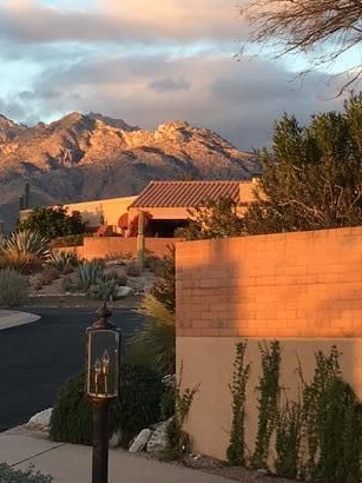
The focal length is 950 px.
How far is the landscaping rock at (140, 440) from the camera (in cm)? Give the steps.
Endpoints: (148, 428), (133, 453)
True size ~ 31.7 cm
Apparent size = sqrt((148 - 133)**2 + (453 - 428)**2) = 29 px
Depth = focal length * true size / apparent size = 950 * 31.7 / 29 = 1038.4 cm
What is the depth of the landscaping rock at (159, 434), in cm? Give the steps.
Endpoints: (170, 417), (155, 454)
True size ~ 42.2 cm
Apparent size = sqrt((170 - 155)**2 + (454 - 417)**2) = 40 px
Depth = focal length * true size / apparent size = 950 * 42.2 / 40 = 1002.2 cm
